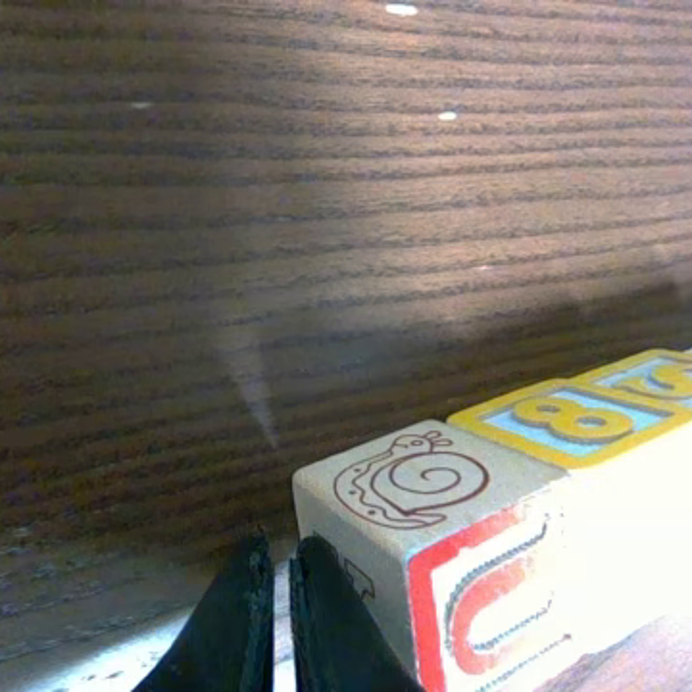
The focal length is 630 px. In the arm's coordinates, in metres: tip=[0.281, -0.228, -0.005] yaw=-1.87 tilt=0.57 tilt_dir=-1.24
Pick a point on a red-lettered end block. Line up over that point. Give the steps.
Red-lettered end block: at (435, 548)
Where the gripper would land: (265, 557)
Gap right in the image ≈ 0.009 m
Gap up in the image ≈ 0.012 m
Image right, in the arm's axes = (cos(yaw), sin(yaw)) = (cos(-1.87), sin(-1.87)) = (-0.295, -0.956)
Image up, in the arm's axes = (-sin(yaw), cos(yaw)) = (0.956, -0.295)
Move = gap right × image right + gap up × image up = 0.009 × (-0.295, -0.956) + 0.012 × (0.956, -0.295) = (0.009, -0.012) m
New position = tip + move = (0.281, -0.228) + (0.009, -0.012) = (0.290, -0.240) m
Distance to move = √(0.009² + (-0.012)²) = 0.015 m
Lined up before the move (within 0.02 m)? 0.015 < 0.02, so yes
